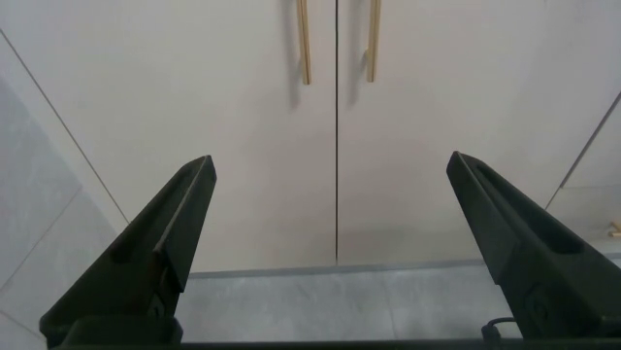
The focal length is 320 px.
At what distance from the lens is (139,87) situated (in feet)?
1.308

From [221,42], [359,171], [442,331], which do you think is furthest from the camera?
[442,331]

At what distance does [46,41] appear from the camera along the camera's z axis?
1.181ft

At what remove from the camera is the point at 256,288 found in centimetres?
77.1

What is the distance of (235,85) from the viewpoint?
0.398m

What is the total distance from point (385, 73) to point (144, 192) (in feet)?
1.398

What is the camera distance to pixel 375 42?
36.0 centimetres

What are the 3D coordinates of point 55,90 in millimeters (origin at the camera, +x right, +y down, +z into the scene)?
(-327, -112, 400)

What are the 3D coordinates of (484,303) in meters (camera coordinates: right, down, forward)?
(0.392, 0.283, 0.709)

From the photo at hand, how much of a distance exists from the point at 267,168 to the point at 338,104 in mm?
152

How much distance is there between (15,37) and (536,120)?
2.199ft

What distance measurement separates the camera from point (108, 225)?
585 mm

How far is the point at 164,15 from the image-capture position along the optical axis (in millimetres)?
342

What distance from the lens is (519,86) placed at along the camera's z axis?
413mm

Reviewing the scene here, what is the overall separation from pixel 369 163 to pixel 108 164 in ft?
1.330

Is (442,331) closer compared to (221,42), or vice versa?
(221,42)

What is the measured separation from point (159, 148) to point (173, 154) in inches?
0.80

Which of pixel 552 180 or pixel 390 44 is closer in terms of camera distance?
pixel 390 44

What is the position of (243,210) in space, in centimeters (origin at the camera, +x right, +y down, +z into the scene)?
(-12.0, 5.7, 55.9)

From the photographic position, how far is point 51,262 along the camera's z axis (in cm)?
45.5

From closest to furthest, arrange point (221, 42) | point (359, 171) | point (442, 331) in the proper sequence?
point (221, 42) < point (359, 171) < point (442, 331)

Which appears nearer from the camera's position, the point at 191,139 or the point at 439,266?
the point at 191,139

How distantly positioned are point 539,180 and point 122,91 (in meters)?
0.655
